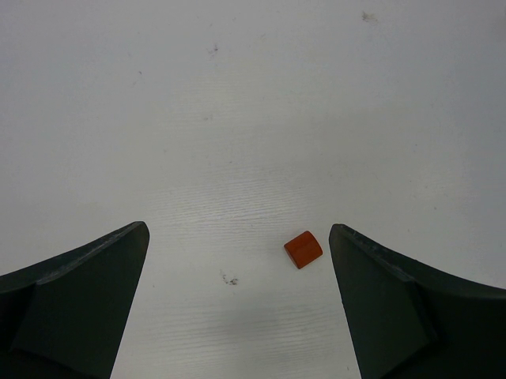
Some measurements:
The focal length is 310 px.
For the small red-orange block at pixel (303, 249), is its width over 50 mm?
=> no
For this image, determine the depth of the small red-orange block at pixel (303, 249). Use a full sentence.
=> From where the picture was taken, the small red-orange block at pixel (303, 249) is about 308 mm away.
